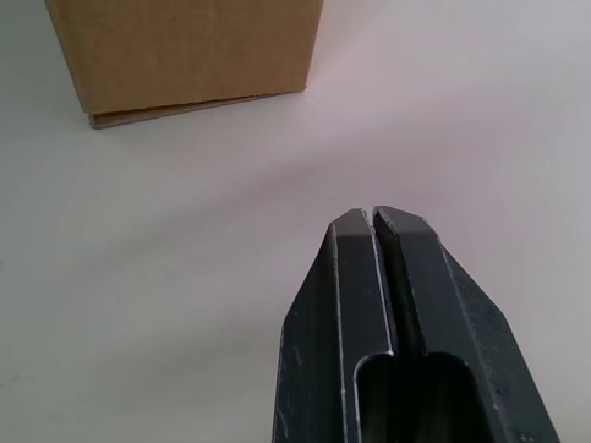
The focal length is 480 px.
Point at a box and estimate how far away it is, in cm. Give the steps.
Pixel: (182, 12)
Opposite edges: (53, 20), (318, 20)
Size in pixels = 318 − 53 = 265 px
Real size ≈ 6.6 cm
Distance = focal length × real size ÷ size in pixels = 480 × 6.6 ÷ 265 = 12.0 cm
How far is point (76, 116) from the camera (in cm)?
14.6
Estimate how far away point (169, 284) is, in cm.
12.1
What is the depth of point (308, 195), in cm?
14.2
